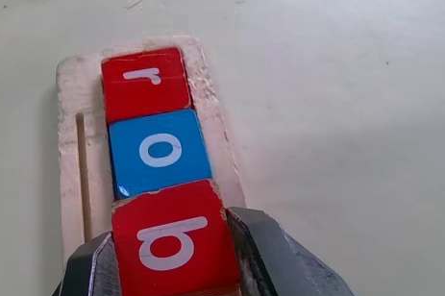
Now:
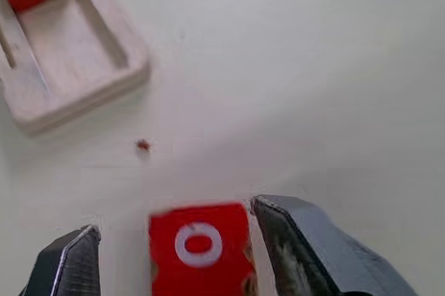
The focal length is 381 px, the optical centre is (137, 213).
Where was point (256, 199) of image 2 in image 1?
on the gripper
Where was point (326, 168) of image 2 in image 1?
out of view
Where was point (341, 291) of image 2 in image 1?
on the gripper
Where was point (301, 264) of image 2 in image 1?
on the gripper
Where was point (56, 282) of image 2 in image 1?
on the gripper
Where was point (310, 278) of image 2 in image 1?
on the gripper
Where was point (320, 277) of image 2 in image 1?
on the gripper
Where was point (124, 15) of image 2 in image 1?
out of view
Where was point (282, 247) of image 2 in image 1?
on the gripper
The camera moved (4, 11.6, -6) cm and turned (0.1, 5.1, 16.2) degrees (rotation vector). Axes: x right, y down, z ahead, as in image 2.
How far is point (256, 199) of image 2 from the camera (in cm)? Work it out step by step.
Same point in image 1: it moves with the camera, so can't triangulate
Estimated depth ~ 10.1 cm
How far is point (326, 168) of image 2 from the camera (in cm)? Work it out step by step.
Same point in image 1: out of view, so can't triangulate
Estimated depth ~ 13.1 cm
